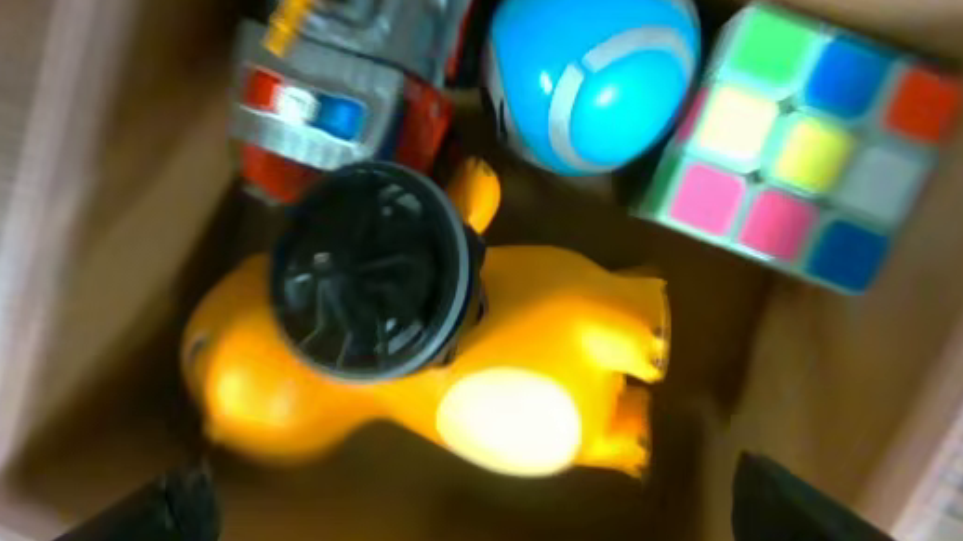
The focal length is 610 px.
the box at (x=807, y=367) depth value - 0.163 metres
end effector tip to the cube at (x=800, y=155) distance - 0.114 metres
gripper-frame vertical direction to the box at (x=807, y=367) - down
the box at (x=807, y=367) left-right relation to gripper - right
